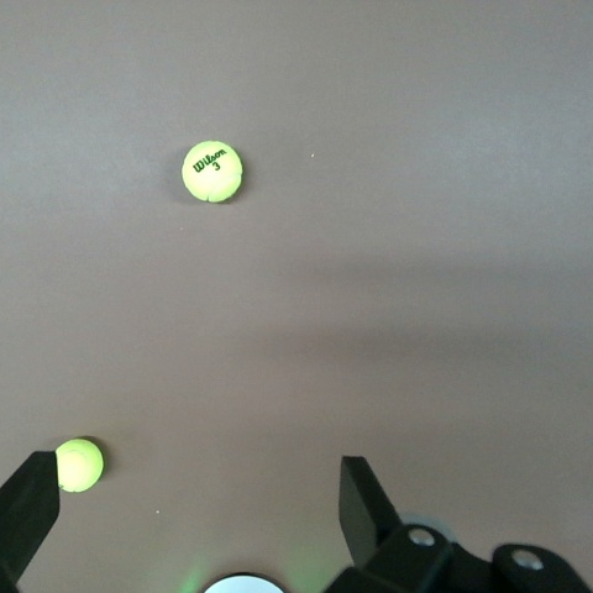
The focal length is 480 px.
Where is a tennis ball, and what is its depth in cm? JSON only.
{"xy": [210, 167], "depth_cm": 52.5}
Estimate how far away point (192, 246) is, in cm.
60.4
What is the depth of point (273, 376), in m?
0.64
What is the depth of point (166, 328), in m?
0.63
